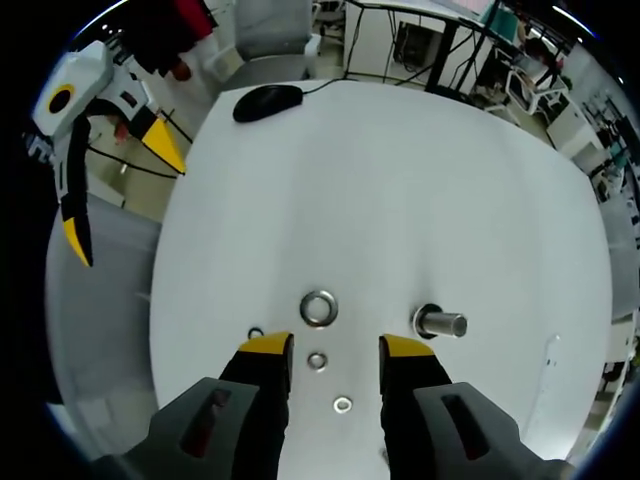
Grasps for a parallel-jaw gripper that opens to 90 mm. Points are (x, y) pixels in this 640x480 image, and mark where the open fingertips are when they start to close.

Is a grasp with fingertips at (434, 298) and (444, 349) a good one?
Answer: Yes

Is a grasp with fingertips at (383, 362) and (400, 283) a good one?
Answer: No

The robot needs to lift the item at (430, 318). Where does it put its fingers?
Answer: [[430, 360], [445, 285]]

